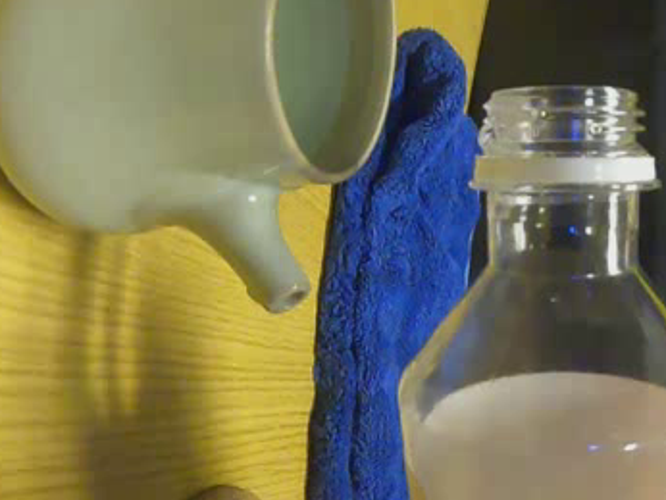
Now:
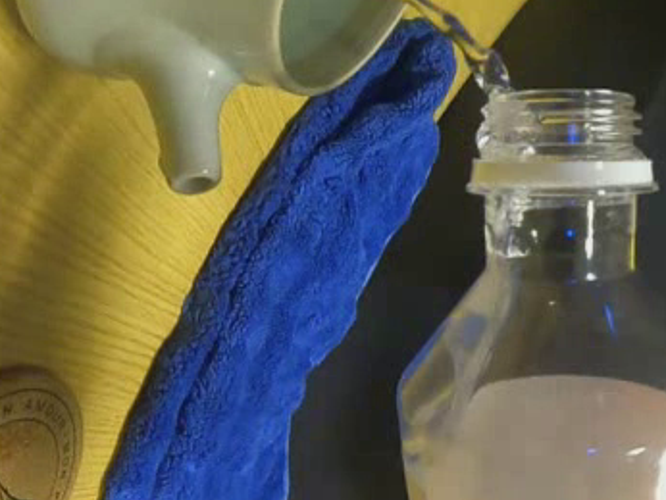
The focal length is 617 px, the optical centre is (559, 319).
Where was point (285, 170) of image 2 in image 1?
[351, 220]
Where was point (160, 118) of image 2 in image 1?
[228, 255]
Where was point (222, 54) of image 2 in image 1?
[252, 179]
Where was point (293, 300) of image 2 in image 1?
[414, 329]
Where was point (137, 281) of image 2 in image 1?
[267, 375]
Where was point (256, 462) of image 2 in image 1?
hidden
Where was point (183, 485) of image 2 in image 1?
out of view
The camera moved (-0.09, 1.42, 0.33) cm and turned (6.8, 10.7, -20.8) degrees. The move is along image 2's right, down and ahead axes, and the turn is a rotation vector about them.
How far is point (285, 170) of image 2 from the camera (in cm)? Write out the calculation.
In image 1: (351, 220)
Lens distortion: too large to triangulate
Depth by eye ≈ 25.7 cm
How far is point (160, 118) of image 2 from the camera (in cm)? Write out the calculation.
In image 1: (228, 255)
Lens distortion: too large to triangulate
Depth by eye ≈ 8.5 cm
